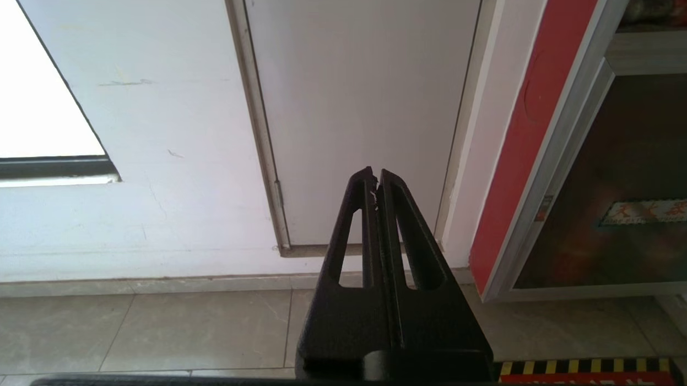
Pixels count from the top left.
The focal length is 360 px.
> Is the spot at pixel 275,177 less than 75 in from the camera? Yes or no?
yes
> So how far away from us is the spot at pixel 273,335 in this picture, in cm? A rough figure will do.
Close to 124 cm.
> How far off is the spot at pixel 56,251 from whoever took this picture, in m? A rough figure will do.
The camera is 1.29 m from the spot at pixel 56,251.
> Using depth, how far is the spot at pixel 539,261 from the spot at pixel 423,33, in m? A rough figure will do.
Estimated: 0.69 m.
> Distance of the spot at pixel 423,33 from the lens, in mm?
About 804 mm.
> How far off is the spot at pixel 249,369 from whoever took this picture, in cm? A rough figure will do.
Around 116 cm.
